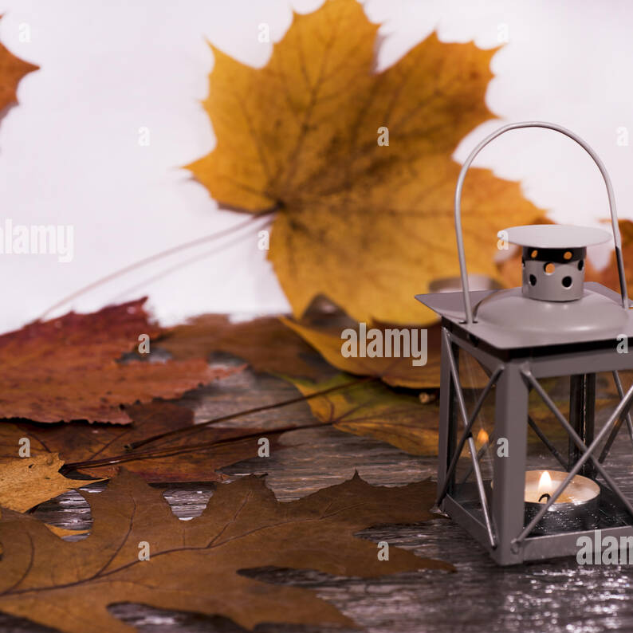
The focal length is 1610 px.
### I'd like the distance from the camera to the lantern roof panel located at (x=551, y=317). Measure in centimetres. Use a full sentence.
From where the picture was taken, the lantern roof panel located at (x=551, y=317) is about 64.1 cm away.

### what depth is the white metal lantern located at (x=547, y=396) at
Measure in centimetres. Use a full sentence.
Along the camera's viewing axis, the white metal lantern located at (x=547, y=396) is 64.7 cm out.

### How far does the camera sit from the leaf stem located at (x=186, y=448), in centimetres? Use a full sentence.
In this image, the depth of the leaf stem located at (x=186, y=448) is roughly 77.1 cm.

### So how far away from us is pixel (x=36, y=435) in this picture, in centimetres? Tell me briefly.
From the lens, pixel (x=36, y=435) is about 77.9 cm away.

### What distance is pixel (x=64, y=150) from the camera at, in centimetres? Tell me briefly.
Pixel (x=64, y=150) has a depth from the camera of 98.4 cm.

### how far apart the white metal lantern located at (x=547, y=396) and pixel (x=465, y=536)
Measure in centimetres. Use a full sentence.
Measured point to point, the white metal lantern located at (x=547, y=396) and pixel (x=465, y=536) are 7.6 cm apart.

### How far apart, point to point, are the lantern roof panel located at (x=551, y=317) and the leaf stem located at (x=186, y=448), in centimetres? Use a full sentence.
The distance from the lantern roof panel located at (x=551, y=317) to the leaf stem located at (x=186, y=448) is 21.5 cm.

